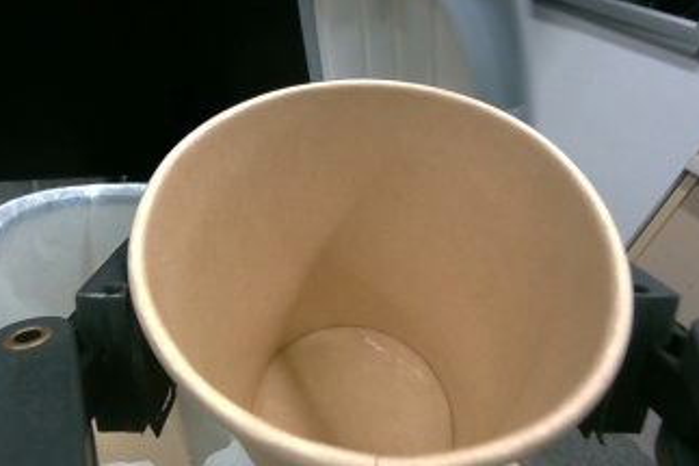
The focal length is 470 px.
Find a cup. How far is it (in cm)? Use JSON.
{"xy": [384, 280], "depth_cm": 14.3}
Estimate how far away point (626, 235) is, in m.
1.328
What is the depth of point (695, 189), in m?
1.189
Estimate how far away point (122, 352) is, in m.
0.072
